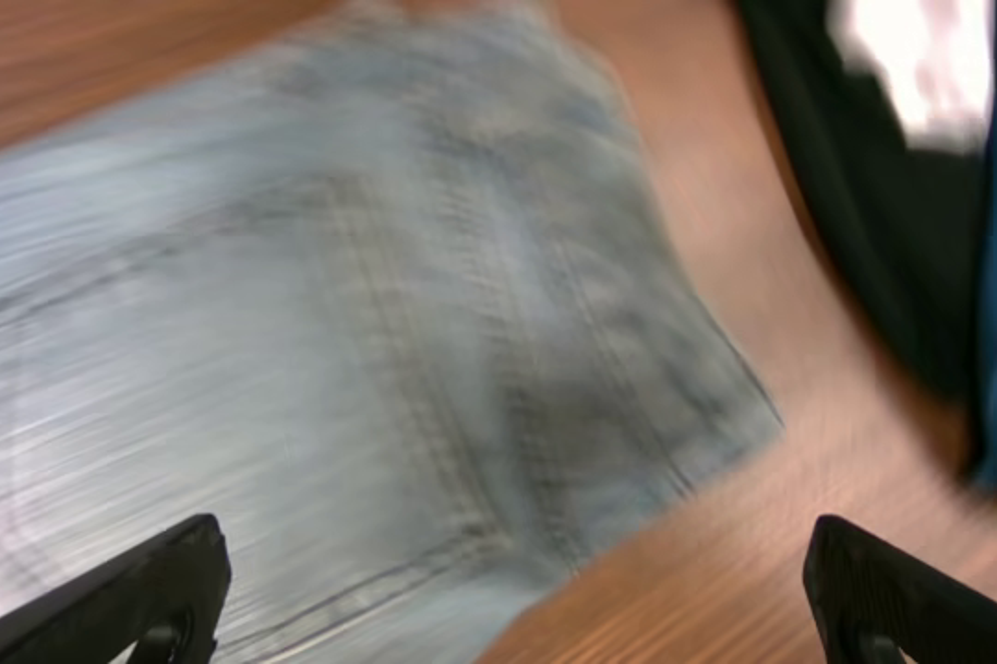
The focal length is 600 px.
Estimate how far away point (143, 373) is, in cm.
21.0
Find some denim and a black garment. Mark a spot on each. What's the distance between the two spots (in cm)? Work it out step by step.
Denim: at (322, 316), depth ≈ 22.8 cm
Black garment: at (892, 194), depth ≈ 29.2 cm
Offset in the image plane ≈ 26.6 cm
Depth offset = 29.2 - 22.8 = 6.4 cm
Straight-line distance = √(offset in the image plane² + depth offset²) = √(26.6² + 6.4²) = 27.4 cm
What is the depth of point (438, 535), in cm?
24.1
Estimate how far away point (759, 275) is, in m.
0.29
